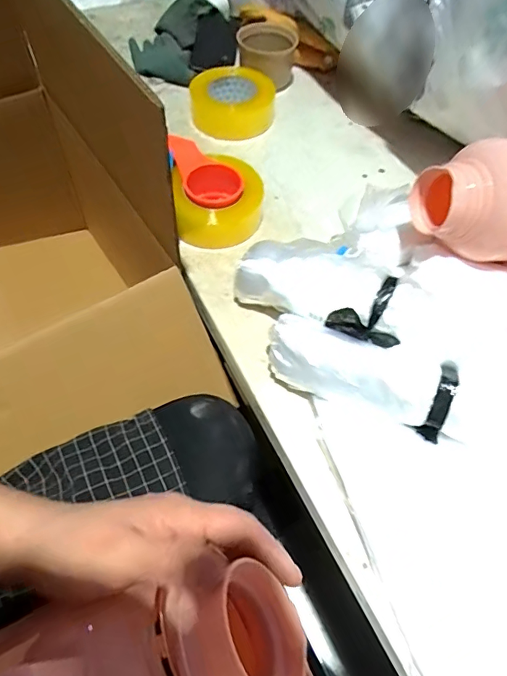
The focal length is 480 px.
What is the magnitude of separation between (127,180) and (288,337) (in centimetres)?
22.0

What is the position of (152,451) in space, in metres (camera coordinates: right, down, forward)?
(-0.092, 0.104, 0.438)

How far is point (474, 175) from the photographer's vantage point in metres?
0.485

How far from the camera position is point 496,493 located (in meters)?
0.452

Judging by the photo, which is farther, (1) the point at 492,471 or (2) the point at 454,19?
(2) the point at 454,19

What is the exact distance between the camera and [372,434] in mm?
482

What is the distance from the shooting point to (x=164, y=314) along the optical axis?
551 millimetres

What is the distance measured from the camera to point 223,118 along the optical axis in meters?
0.735

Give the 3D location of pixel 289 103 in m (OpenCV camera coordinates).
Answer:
(0.061, -0.399, 0.815)

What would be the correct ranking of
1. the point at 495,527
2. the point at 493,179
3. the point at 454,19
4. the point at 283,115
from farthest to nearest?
1. the point at 283,115
2. the point at 454,19
3. the point at 493,179
4. the point at 495,527

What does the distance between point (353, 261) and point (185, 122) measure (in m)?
0.432

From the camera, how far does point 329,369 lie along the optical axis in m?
0.477

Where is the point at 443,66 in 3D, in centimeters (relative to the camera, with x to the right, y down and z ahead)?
(24.9, -35.5, 62.8)

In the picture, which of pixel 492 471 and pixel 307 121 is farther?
pixel 307 121

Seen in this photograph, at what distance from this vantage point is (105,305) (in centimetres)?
52.4

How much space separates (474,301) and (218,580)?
1.303 ft

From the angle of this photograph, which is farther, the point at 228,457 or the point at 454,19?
the point at 454,19

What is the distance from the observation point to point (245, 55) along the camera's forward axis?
816mm

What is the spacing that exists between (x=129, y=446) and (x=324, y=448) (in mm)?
194

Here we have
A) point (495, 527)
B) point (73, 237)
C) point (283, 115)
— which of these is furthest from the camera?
point (73, 237)

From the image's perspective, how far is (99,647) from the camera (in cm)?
24.5

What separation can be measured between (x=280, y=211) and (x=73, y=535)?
530 mm

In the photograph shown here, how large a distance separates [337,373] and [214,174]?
32.5 centimetres
